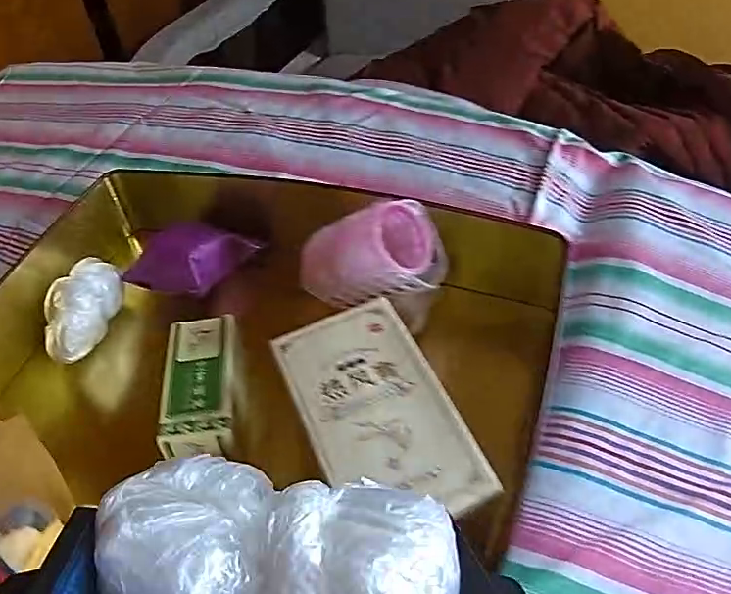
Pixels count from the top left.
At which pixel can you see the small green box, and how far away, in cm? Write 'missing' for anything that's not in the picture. x=200, y=388, 24.9 centimetres
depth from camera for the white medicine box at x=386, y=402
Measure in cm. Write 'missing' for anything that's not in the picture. 21.5 centimetres
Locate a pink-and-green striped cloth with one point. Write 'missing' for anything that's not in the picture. x=714, y=360
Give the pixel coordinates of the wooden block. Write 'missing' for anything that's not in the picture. missing
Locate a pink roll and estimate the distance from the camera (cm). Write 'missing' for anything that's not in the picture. x=370, y=252, 26.0 centimetres
